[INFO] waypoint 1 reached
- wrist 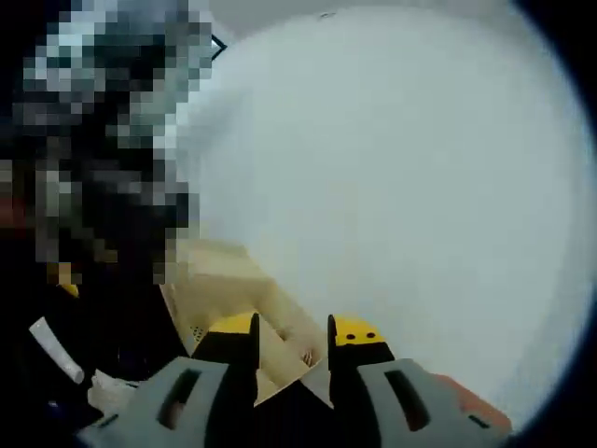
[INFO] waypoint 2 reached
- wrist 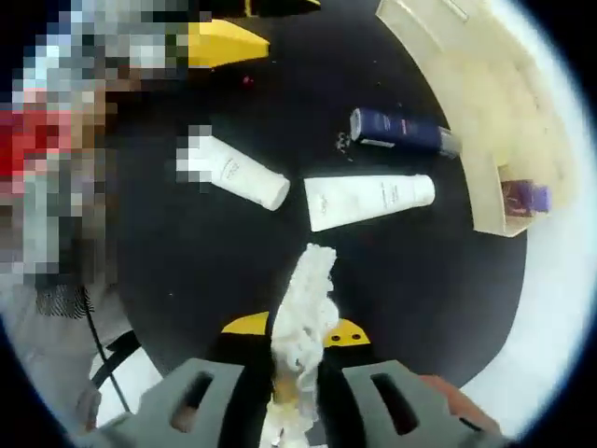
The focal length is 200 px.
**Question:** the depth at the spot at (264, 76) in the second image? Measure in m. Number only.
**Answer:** 0.160

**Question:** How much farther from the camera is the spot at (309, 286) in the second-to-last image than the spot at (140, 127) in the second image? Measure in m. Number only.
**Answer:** 0.249

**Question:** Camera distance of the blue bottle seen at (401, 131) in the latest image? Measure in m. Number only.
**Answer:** 0.137

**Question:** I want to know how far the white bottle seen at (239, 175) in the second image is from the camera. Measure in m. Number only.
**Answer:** 0.144

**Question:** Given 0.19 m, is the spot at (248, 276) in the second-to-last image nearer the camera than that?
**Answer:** no

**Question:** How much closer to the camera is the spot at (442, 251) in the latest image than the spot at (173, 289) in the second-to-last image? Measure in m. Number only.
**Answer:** 0.148

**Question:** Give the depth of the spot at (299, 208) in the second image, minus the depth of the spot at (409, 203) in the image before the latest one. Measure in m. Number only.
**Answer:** -0.178

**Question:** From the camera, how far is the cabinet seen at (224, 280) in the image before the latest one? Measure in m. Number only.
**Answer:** 0.328

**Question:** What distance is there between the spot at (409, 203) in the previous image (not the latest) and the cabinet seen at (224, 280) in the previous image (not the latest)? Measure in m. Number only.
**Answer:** 0.383

